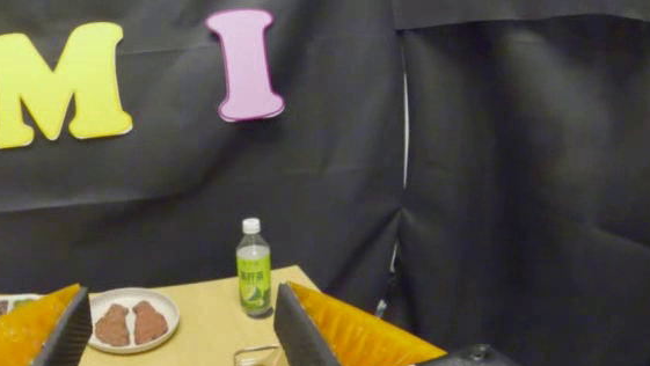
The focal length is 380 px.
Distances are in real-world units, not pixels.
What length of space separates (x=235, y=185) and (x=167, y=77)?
350 millimetres

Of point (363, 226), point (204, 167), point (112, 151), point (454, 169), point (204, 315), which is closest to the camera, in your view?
point (204, 315)

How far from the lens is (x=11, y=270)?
66.0cm

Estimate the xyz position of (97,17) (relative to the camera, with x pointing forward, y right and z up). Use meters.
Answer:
(0.649, -0.491, 0.435)

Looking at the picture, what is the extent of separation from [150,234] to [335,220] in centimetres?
51.1

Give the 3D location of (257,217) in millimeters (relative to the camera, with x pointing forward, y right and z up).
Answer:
(960, -173, -102)

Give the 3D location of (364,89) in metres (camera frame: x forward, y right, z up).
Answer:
(1.009, 0.122, 0.284)

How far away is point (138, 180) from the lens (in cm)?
78.8

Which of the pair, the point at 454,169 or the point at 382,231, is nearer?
the point at 454,169

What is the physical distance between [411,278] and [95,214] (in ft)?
3.095

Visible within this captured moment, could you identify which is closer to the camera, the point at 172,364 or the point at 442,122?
the point at 172,364

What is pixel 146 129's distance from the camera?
0.773 metres

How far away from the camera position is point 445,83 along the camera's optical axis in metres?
0.936

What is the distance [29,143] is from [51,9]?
1.214 feet

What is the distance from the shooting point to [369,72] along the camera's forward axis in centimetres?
100.3

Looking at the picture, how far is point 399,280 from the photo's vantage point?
3.878ft

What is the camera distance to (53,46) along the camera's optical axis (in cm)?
61.2

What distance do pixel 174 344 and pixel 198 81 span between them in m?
0.655

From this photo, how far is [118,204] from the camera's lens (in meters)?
0.775

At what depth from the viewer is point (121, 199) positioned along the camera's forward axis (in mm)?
775

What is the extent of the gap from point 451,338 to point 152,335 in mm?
860

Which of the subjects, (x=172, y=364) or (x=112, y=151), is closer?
(x=172, y=364)

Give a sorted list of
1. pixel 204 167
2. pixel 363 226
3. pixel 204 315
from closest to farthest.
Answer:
pixel 204 315 < pixel 204 167 < pixel 363 226
